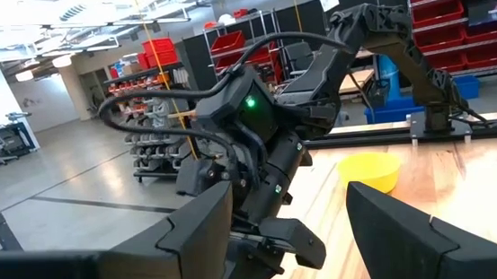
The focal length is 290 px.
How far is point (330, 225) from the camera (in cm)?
48.3
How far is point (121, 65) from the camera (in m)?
3.311
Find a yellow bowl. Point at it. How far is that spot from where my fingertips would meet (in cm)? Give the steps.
Where the fingertips would meet: pixel (291, 196), depth ≈ 11.0 cm
Yellow bowl: pixel (371, 169), depth ≈ 59.2 cm
Forward = object depth − fingertip depth = 59.2 − 11.0 = 48.2 cm
Right of the fingertips ≈ 20.8 cm
Down from the fingertips ≈ 2.8 cm
Distance = √(forward² + right² + down²) = √(48.2² + 20.8² + 2.8²) = 52.6 cm
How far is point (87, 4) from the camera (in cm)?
529.5
